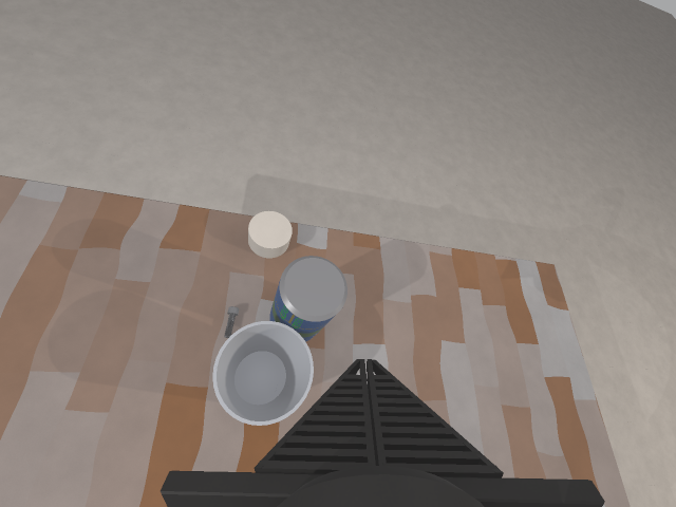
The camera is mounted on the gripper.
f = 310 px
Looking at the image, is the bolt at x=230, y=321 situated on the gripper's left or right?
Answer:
left
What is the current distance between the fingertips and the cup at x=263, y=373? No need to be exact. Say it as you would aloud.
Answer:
twenty-six centimetres
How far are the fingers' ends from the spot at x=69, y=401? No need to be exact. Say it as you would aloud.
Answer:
thirty-three centimetres
